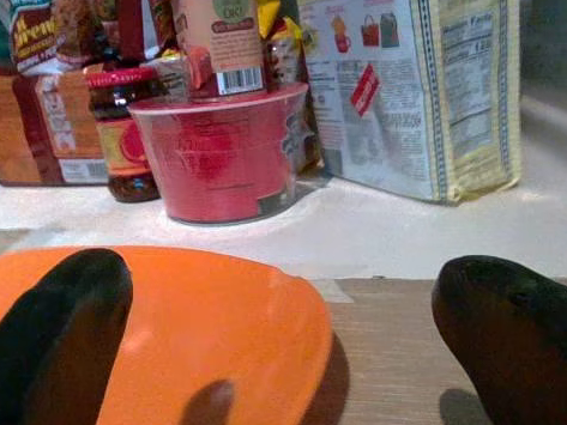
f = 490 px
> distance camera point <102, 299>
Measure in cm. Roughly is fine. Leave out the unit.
8
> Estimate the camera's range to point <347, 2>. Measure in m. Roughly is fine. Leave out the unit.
0.33
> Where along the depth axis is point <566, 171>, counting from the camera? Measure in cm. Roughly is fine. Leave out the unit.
36
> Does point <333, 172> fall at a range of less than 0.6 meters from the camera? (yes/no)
yes
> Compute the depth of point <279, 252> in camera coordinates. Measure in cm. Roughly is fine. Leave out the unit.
29
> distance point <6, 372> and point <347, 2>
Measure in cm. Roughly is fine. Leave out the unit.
32
